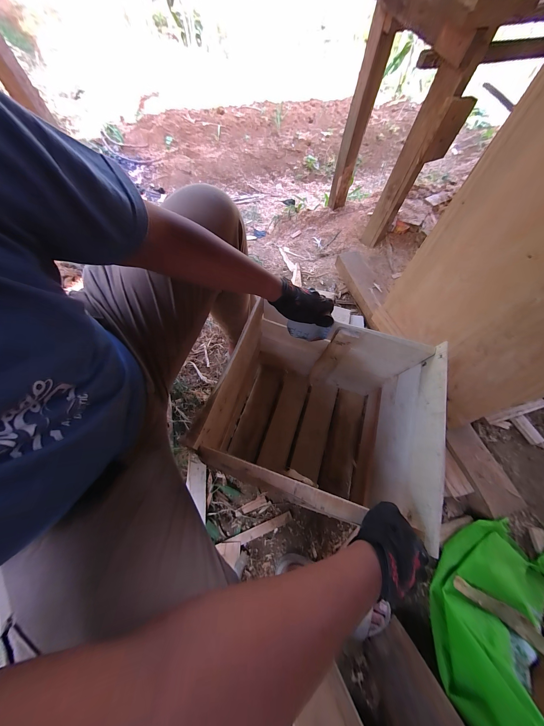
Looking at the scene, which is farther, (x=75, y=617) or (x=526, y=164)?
(x=526, y=164)

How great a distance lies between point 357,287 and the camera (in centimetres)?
97.7

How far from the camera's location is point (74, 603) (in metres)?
0.237

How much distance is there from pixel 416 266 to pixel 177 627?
2.788 ft

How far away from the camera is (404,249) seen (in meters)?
1.200

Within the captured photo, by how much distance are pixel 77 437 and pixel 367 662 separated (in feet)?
2.778

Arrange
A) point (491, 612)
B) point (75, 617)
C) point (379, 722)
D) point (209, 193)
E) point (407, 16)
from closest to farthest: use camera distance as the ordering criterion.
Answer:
1. point (75, 617)
2. point (209, 193)
3. point (379, 722)
4. point (491, 612)
5. point (407, 16)

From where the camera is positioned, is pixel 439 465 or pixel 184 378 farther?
pixel 184 378

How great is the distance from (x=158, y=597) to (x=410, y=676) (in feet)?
2.111

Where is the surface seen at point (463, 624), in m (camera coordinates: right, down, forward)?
(0.438, 0.600, 0.524)

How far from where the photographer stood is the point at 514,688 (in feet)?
1.453

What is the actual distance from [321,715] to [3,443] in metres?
0.710

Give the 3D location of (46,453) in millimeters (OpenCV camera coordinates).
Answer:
(-195, 78, 197)

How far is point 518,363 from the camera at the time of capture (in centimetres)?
50.5

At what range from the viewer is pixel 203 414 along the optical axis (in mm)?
397

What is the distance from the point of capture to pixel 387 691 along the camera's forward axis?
49.6cm

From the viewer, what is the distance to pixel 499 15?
0.606 meters

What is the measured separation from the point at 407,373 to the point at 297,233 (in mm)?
1281

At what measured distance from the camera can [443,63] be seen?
2.301 feet

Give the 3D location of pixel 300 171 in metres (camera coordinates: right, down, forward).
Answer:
(0.276, -1.861, 2.220)

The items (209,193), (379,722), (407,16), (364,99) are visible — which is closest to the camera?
(209,193)

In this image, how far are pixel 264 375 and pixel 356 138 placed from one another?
128.4cm
